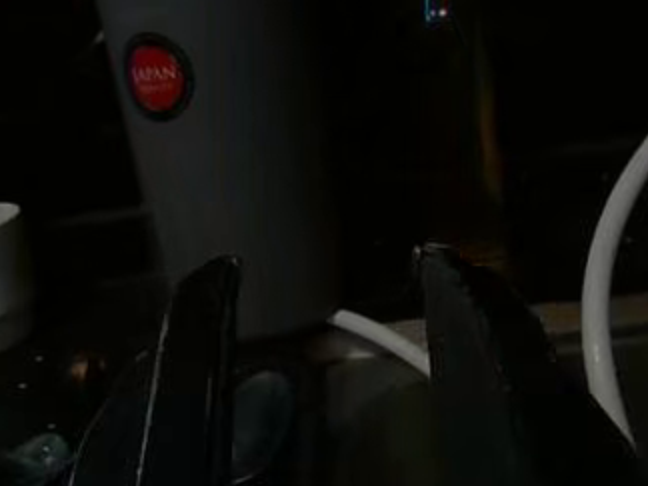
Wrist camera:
The surface at x=505, y=231 vs the surface at x=381, y=455: is the first one nearer the camera?
(A) No
(B) Yes
A
Range to the surface at x=305, y=347?
(A) 25.5 cm
(B) 48.1 cm
B
What depth does the camera see the surface at x=73, y=359 at?
(A) 47.8 cm
(B) 71.0 cm
A
